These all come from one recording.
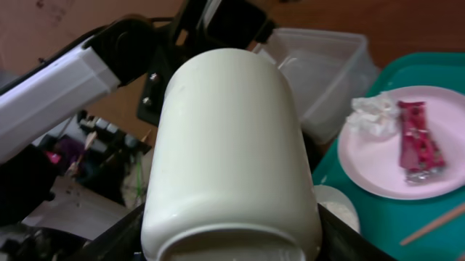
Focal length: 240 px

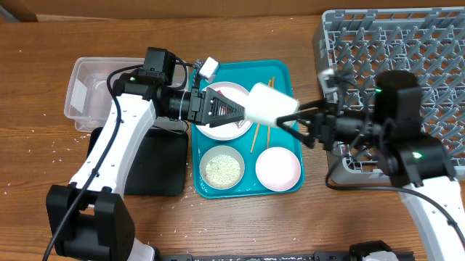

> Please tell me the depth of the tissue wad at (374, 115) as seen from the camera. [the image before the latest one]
Depth: 36.9 cm.
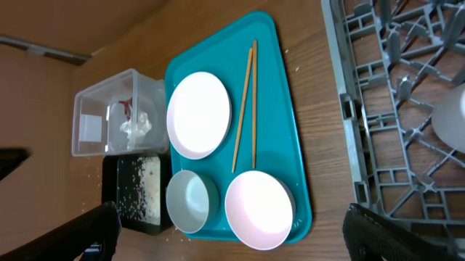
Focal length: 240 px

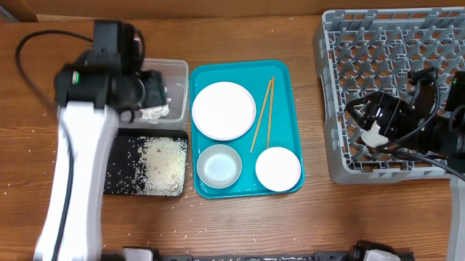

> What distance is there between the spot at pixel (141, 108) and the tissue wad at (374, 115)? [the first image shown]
Around 34.8 cm, point to point.
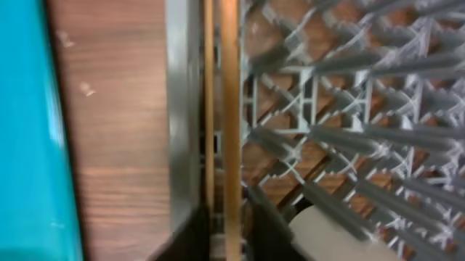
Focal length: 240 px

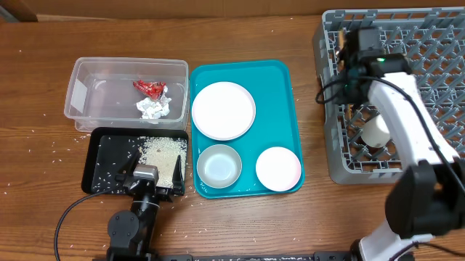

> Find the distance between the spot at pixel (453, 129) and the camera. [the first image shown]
It's roughly 31.5 cm from the lens.
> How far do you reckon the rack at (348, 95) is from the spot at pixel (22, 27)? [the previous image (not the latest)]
It's about 26.7 cm.
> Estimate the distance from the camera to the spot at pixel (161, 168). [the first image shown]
7.4 cm, roughly.
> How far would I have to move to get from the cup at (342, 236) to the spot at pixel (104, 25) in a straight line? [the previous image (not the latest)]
About 23.6 cm, straight-line.
